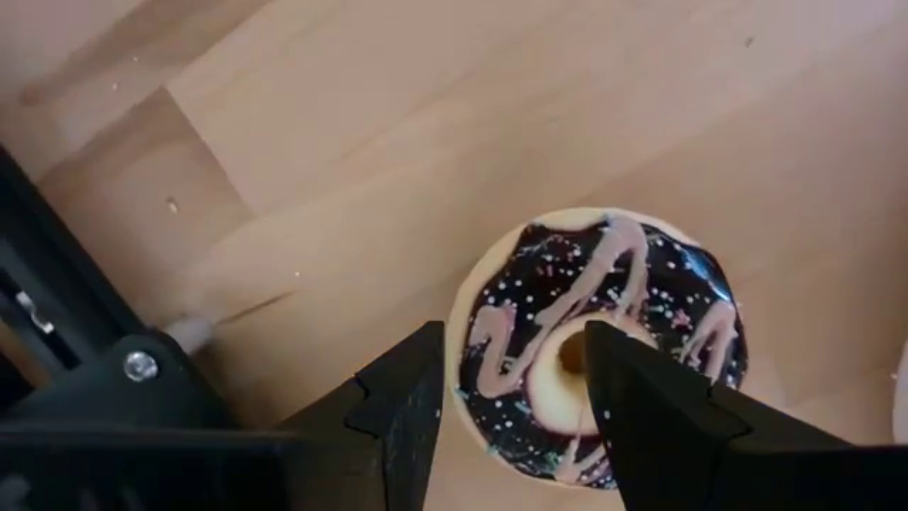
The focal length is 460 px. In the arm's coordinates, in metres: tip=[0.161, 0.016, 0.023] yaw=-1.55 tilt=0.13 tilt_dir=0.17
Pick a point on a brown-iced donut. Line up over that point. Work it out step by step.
Brown-iced donut: at (532, 305)
Where the gripper would land: (501, 341)
Offset right in the picture ≈ 0.006 m
Offset up in the picture ≈ 0.010 m
Picture right, in the arm's axes = (cos(yaw), sin(yaw)) = (cos(-1.55), sin(-1.55)) = (0.021, -1.000)
Picture up, in the arm's axes = (-sin(yaw), cos(yaw)) = (1.000, 0.021)
Move = offset right × picture right + offset up × picture up = 0.006 × (0.021, -1.000) + 0.010 × (1.000, 0.021) = (0.010, -0.006) m
Target = tip + move = (0.161, 0.016) + (0.010, -0.006) = (0.171, 0.010) m
Distance to move = √(0.010² + (-0.006)²) = 0.012 m
Lined up before the move (within 0.02 m)? 0.012 < 0.02, so yes
